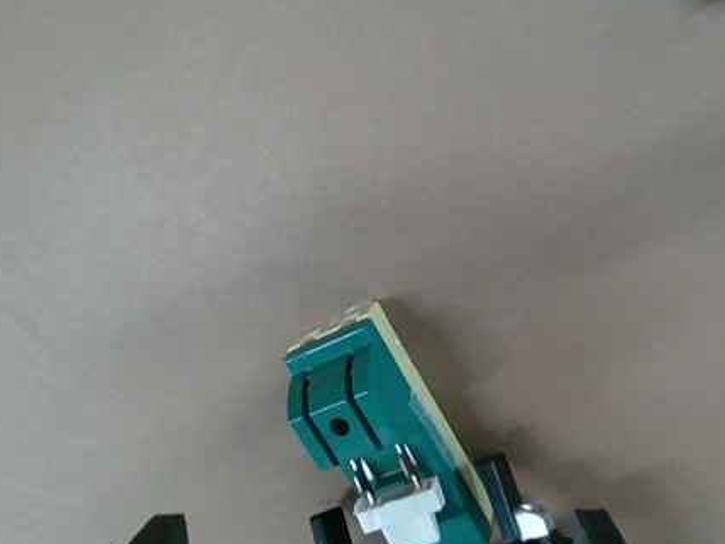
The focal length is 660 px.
1. I'm checking: the spot at (705, 14) further than 10 cm from the camera? True or false?
true
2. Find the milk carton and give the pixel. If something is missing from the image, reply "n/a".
n/a
3. Give me the range from the camera to the switch. Reply in plain English. If something is missing from the image, reply "n/a".
It's 26.3 cm away.
